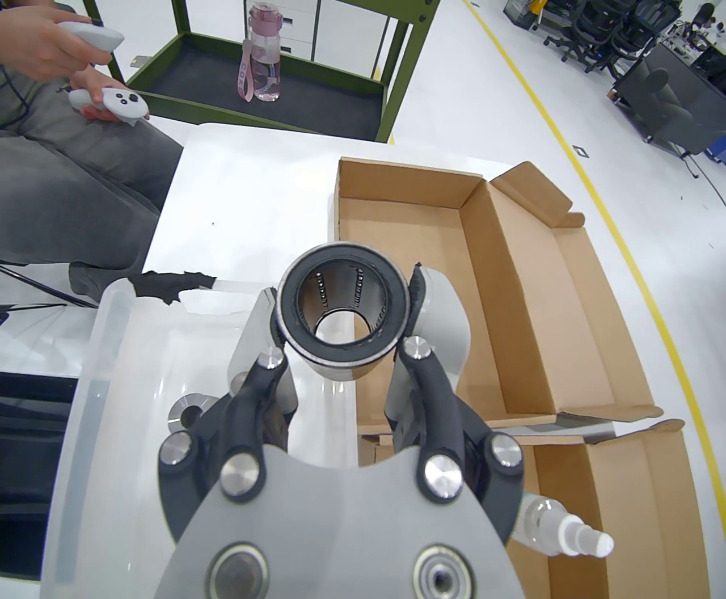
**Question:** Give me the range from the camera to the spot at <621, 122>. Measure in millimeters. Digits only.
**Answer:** 2275

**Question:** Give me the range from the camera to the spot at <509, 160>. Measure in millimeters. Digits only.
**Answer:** 1616

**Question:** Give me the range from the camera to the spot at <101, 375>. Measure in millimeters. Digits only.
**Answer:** 188

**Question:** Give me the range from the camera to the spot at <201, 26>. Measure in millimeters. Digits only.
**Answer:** 1585

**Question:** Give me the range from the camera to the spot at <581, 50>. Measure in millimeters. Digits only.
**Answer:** 2943

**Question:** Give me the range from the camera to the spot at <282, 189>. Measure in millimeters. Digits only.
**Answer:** 397

